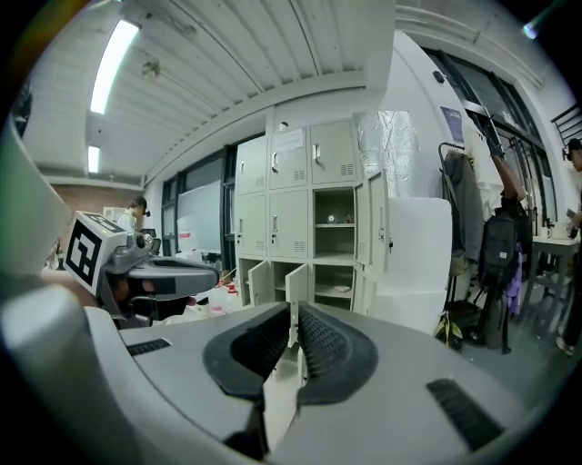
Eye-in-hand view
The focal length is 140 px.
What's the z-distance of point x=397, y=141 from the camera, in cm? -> 68.0
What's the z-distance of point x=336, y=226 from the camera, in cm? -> 80.0
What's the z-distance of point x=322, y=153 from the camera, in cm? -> 78.8
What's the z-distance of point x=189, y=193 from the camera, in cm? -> 252.3
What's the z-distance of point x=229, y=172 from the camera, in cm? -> 210.7
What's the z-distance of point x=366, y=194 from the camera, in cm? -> 62.1
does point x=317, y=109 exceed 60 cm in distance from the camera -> yes
